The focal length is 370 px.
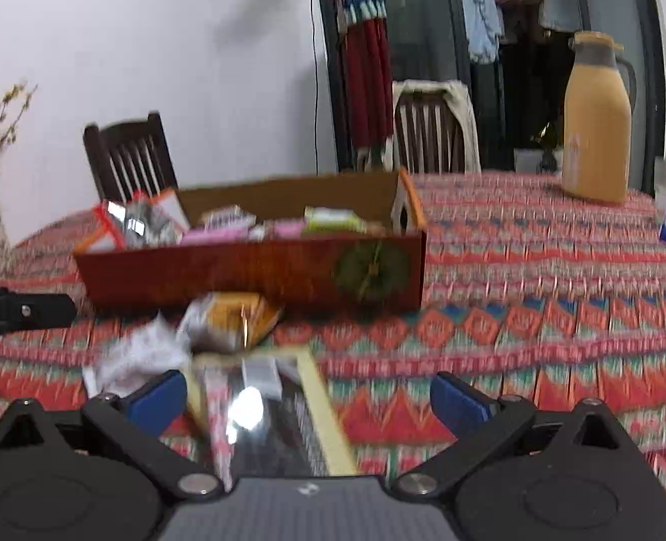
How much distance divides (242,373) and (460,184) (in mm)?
586

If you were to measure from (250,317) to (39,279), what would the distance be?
42.7 cm

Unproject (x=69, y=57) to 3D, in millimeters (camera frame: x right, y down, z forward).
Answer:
(-731, -622, 737)

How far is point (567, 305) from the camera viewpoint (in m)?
0.283

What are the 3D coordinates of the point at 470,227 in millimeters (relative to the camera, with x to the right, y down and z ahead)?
(178, -56, 461)

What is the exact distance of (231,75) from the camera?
179.6 cm

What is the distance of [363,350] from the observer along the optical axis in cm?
26.1

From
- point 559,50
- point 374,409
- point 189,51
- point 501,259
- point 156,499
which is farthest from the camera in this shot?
point 559,50

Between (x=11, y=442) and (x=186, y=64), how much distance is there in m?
1.806

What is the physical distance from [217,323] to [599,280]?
36.1cm

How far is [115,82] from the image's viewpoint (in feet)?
3.185

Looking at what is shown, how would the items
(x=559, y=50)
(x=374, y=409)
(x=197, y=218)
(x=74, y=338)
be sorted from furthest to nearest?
(x=559, y=50) → (x=197, y=218) → (x=74, y=338) → (x=374, y=409)

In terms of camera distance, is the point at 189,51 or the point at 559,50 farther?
the point at 559,50

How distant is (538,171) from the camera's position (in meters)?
3.309

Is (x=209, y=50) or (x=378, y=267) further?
(x=209, y=50)

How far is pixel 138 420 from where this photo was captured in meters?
0.088

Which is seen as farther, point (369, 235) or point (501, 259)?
point (501, 259)

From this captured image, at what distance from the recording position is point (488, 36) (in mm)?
2062

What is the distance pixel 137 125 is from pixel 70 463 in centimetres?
132.6

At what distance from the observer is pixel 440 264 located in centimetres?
37.5

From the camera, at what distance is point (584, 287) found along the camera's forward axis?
1.005ft

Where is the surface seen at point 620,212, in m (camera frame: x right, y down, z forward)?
(0.498, -0.106, 0.501)

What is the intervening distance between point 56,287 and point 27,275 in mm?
133
